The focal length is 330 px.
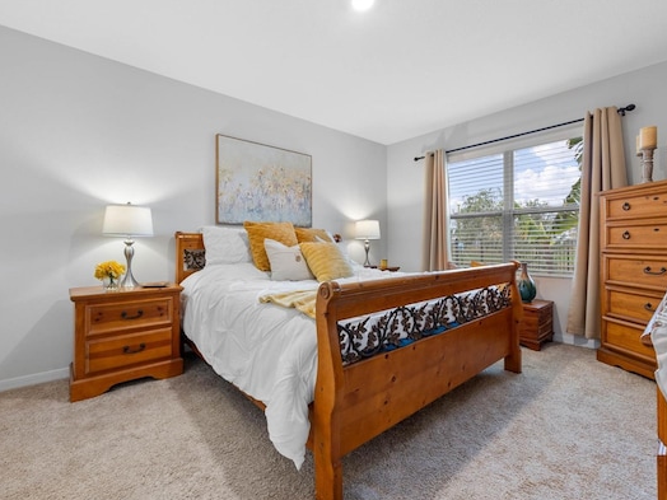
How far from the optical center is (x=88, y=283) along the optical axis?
2.46 metres

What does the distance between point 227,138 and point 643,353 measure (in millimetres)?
3764

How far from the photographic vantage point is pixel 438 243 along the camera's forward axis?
4099 mm

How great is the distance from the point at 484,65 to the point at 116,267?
3.26m

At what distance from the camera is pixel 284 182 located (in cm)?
354

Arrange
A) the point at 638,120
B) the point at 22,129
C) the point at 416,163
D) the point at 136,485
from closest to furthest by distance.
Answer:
the point at 136,485 < the point at 22,129 < the point at 638,120 < the point at 416,163

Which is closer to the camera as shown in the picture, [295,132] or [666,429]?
[666,429]

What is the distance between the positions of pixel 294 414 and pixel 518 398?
1614 millimetres

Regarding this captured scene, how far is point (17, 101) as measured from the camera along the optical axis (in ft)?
7.14

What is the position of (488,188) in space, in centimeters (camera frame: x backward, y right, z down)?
(-388, 181, -72)

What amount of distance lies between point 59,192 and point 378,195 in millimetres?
3594

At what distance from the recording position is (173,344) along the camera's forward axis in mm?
2385

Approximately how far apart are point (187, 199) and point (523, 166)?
11.4ft

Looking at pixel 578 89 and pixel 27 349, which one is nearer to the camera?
pixel 27 349

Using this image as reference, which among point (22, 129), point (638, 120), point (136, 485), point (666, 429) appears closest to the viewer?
point (666, 429)

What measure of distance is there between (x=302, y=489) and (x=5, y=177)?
2689 millimetres

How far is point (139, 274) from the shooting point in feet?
8.80

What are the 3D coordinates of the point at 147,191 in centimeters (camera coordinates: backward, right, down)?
(-271, -159, -50)

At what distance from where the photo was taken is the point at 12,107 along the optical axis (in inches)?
85.0

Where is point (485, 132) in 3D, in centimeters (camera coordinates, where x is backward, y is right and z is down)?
(-378, 174, -135)

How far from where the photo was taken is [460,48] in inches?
97.8

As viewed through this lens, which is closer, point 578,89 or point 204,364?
point 204,364

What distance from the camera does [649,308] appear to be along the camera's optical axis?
2368 mm
